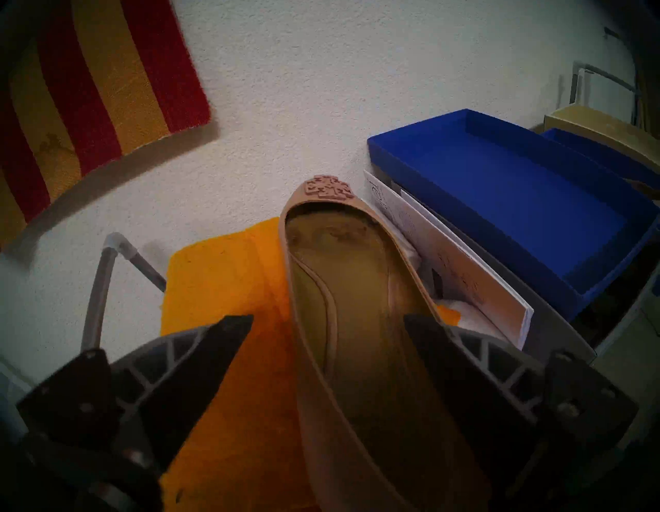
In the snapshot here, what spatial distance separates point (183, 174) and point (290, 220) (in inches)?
6.66

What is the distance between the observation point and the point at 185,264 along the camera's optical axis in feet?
0.677

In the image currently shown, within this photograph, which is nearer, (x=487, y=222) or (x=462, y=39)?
(x=487, y=222)

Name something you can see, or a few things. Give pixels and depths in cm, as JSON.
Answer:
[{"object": "folded orange cloth", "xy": [221, 285], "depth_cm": 18.4}]

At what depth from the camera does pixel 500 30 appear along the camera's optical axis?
301 mm

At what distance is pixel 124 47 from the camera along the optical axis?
16.5 cm

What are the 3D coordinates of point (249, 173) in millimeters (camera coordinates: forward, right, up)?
(298, -96, 99)

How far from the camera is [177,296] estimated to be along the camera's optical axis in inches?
7.20

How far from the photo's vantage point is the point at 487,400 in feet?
0.207

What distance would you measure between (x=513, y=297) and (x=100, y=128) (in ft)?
1.182

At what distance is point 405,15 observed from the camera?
252 mm

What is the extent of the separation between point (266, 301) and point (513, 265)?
0.175 meters

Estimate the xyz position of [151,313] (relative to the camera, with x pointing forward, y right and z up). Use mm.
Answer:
(346, -265, -89)

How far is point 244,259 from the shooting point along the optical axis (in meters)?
0.205

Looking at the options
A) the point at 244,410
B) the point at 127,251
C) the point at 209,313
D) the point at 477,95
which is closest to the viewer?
the point at 244,410

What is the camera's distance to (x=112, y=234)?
21.9 centimetres

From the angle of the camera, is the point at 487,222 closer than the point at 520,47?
Yes

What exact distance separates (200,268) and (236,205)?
5.37 inches
